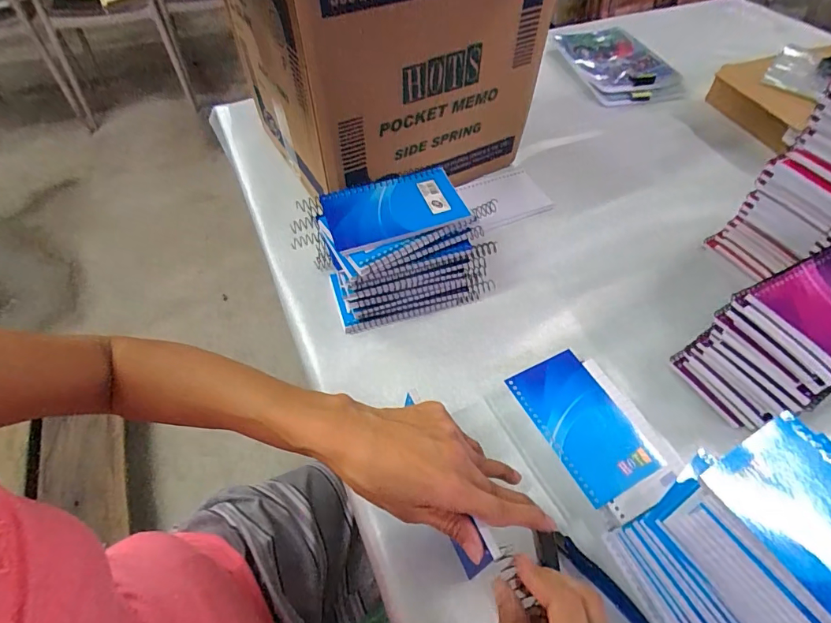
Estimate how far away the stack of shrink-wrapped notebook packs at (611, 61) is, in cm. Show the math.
Endpoints: (554, 36), (683, 93)
Actual size ≈ 27.0 cm
Size in the image = √((683 − 554)² + (93 − 36)²) = 141 px
Focal length ≈ 440 px
Depth = focal length × actual size / size in the image = 440 × 27.0 / 141 = 84.3 cm
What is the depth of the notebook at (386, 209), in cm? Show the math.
Endpoints: (325, 226), (457, 192)
Actual size ≈ 13.2 cm
Size in the image = √((457 − 325)² + (226 − 192)²) = 136 px
Depth = focal length × actual size / size in the image = 440 × 13.2 / 136 = 42.7 cm
